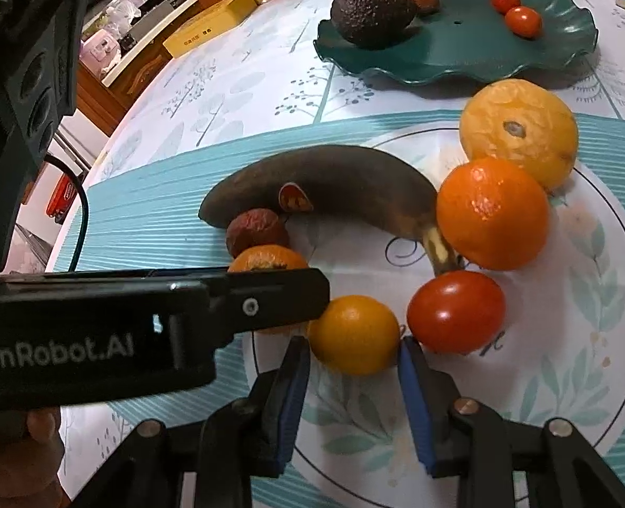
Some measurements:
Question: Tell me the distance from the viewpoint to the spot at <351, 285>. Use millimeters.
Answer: About 148 mm

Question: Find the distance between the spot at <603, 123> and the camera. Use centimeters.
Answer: About 11.9 cm

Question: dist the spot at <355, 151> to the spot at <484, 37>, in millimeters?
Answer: About 168 mm

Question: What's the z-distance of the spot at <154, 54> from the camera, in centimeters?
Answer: About 119.6 cm

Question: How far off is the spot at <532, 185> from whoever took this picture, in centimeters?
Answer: About 9.1 cm

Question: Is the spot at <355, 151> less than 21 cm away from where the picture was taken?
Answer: Yes

